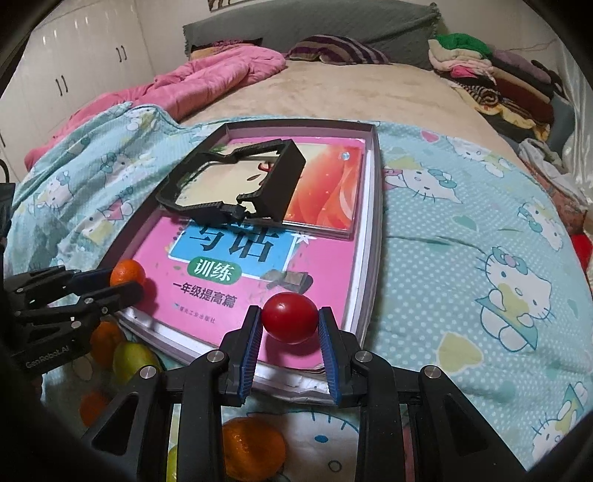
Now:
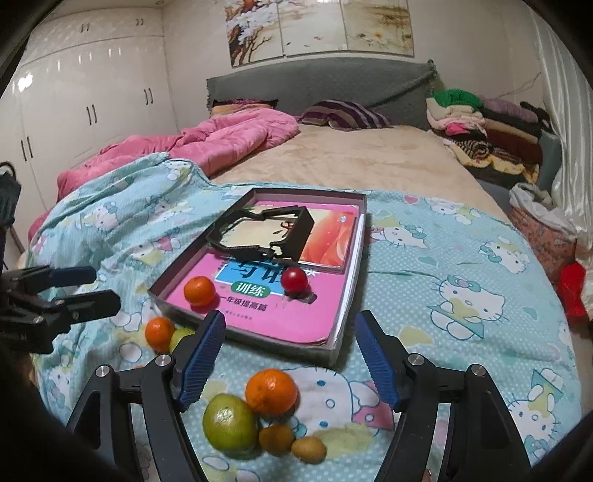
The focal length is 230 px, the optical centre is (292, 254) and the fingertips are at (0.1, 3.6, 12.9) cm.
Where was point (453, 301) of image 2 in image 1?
[503, 289]
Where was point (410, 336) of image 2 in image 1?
[454, 350]
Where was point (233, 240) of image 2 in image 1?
[194, 195]
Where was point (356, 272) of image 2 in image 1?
[373, 236]
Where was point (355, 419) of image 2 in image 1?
out of view
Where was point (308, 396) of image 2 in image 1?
[303, 456]
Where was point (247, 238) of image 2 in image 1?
[213, 190]
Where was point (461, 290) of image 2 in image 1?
[509, 270]
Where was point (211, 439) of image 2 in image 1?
out of view
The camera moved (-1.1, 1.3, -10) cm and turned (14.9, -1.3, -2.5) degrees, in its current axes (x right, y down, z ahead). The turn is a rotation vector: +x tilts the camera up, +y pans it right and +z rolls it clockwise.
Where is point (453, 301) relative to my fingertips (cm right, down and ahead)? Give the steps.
Same point in image 1: (503, 289)
Lens distortion: too large to triangulate
Depth ≈ 20.8 cm
Right of the camera ≈ 18.2 cm
Down from the camera ≈ 5.4 cm
Offset = (right, down, depth) - fingertips = (18.2, 5.4, 20.8) - (0.1, 3.6, 12.9) = (18.1, 1.8, 7.9) cm
Would closing now pinch that exact spot? no
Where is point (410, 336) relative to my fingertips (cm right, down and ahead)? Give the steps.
Same point in image 1: (454, 350)
Lens distortion: too large to triangulate
Depth ≈ 18.4 cm
Right of the camera ≈ 11.0 cm
Down from the camera ≈ 7.7 cm
Offset = (right, down, depth) - fingertips = (11.0, 7.7, 18.4) - (0.1, 3.6, 12.9) = (10.9, 4.1, 5.5) cm
Would closing now pinch that exact spot? no
